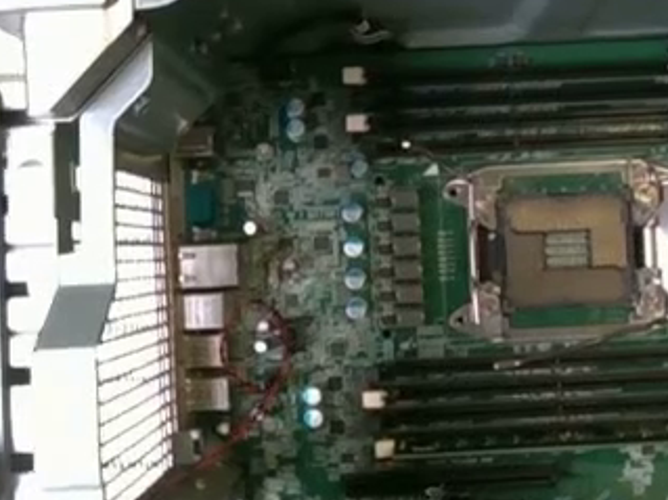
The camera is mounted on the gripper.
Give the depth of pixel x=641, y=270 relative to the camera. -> about 34.9 centimeters
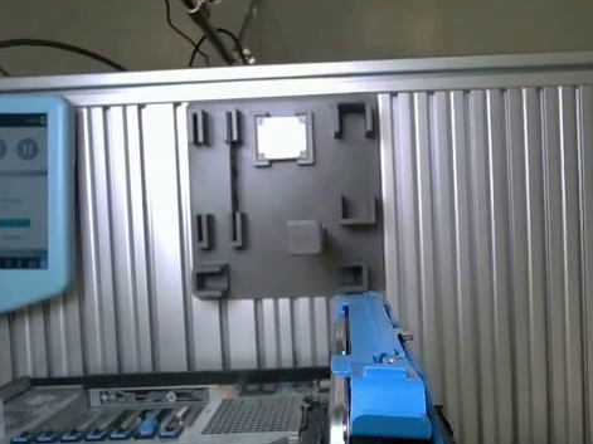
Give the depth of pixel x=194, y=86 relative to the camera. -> about 56.1 centimeters
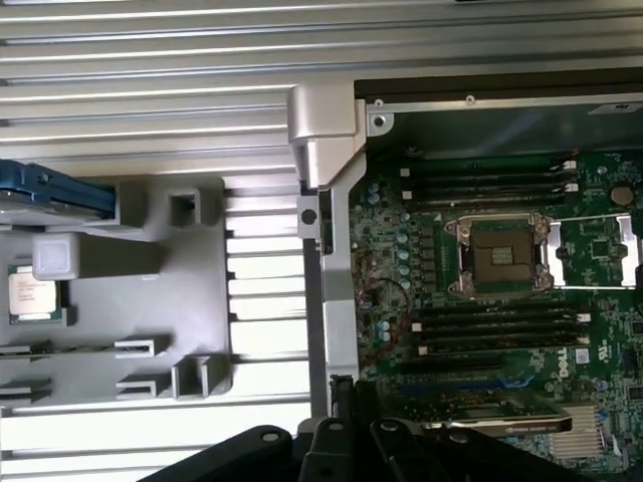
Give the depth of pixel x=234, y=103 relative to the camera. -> about 38.6 centimeters
